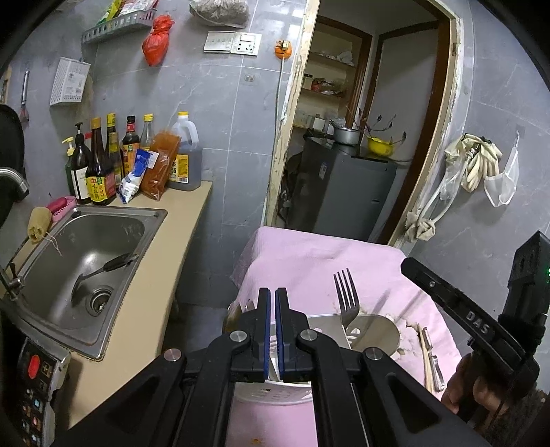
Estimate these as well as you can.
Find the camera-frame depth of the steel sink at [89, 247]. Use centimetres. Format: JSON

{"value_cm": 46.7}

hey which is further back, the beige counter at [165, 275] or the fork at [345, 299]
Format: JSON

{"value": "beige counter"}

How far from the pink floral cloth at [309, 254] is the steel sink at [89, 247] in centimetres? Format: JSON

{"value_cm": 63.8}

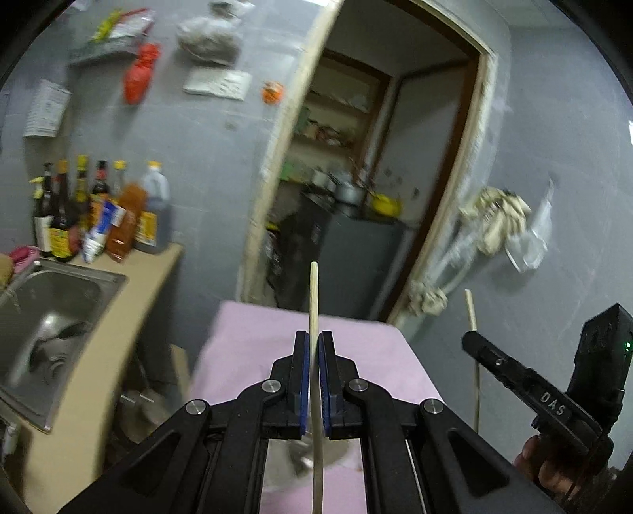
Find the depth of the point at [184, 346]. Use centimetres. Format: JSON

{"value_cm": 86.8}

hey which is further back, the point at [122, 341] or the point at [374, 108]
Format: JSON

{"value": "point at [374, 108]"}

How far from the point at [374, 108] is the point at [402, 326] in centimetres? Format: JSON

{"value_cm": 172.6}

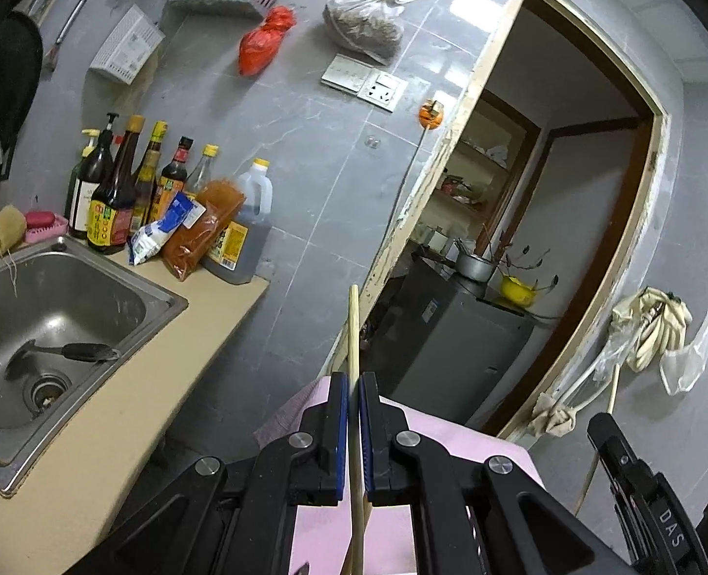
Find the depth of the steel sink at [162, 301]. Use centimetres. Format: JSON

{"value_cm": 40.4}

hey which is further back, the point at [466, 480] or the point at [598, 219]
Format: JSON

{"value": "point at [598, 219]"}

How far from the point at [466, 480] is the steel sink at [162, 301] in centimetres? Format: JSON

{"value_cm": 47.7}

